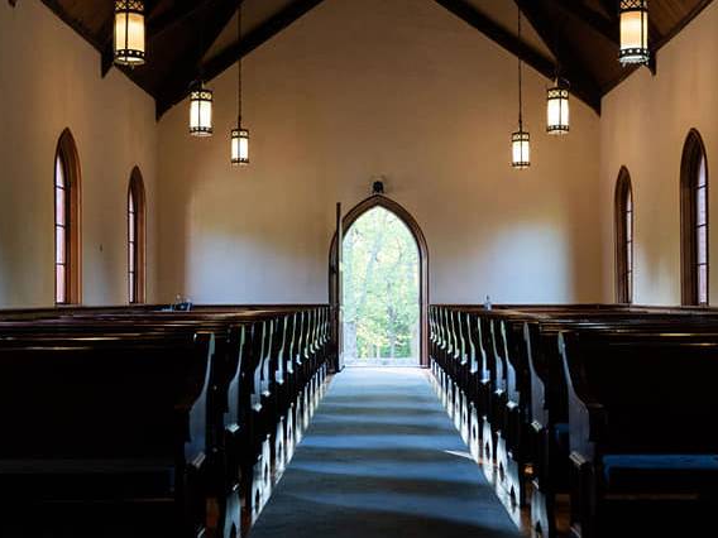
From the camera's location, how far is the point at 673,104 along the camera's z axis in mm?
10541

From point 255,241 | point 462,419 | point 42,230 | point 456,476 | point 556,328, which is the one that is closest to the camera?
point 556,328

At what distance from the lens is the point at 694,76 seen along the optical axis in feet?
32.2

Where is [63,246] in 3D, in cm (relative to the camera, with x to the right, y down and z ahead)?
(-313, -23, 1036)

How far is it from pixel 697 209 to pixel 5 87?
697cm

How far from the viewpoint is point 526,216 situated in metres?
13.7

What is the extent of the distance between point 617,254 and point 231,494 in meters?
10.2

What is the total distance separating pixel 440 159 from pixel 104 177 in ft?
15.8

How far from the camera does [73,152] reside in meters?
10.3

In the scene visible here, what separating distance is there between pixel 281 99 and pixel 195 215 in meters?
2.04

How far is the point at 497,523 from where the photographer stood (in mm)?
4185

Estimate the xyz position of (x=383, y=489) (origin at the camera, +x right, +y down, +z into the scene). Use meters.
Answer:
(0.13, 1.12, 4.95)

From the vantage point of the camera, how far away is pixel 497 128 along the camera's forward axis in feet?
45.2

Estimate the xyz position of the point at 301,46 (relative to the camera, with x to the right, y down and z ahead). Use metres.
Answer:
(-0.81, -3.16, 13.81)

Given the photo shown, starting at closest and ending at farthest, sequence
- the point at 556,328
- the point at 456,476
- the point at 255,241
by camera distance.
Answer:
the point at 556,328 → the point at 456,476 → the point at 255,241

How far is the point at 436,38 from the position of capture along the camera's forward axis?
13.8 meters

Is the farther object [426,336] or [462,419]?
[426,336]

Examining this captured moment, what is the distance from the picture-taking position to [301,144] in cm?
1374

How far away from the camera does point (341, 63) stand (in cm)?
1380

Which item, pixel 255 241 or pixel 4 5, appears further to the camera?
pixel 255 241

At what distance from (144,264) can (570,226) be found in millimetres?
5952

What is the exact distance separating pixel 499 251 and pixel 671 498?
36.0ft
